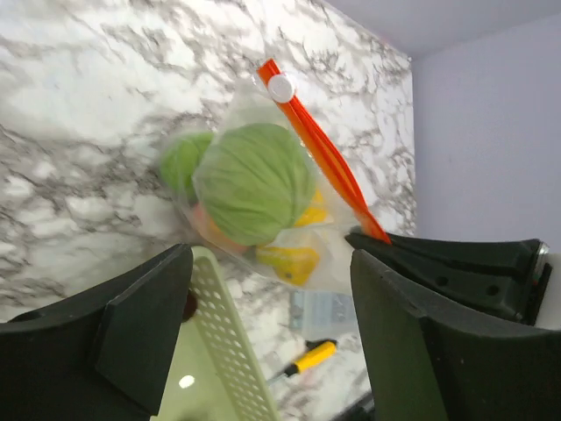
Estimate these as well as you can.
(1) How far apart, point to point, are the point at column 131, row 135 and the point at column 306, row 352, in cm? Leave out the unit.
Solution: 39.5
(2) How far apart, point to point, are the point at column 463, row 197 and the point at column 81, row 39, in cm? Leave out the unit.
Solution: 77.5
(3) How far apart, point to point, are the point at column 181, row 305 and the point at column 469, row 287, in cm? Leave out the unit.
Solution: 18.2
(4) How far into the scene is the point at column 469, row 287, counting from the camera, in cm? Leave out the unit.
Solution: 22.0
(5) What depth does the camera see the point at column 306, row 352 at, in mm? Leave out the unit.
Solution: 530
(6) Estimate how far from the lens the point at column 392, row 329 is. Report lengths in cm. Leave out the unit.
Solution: 9.3
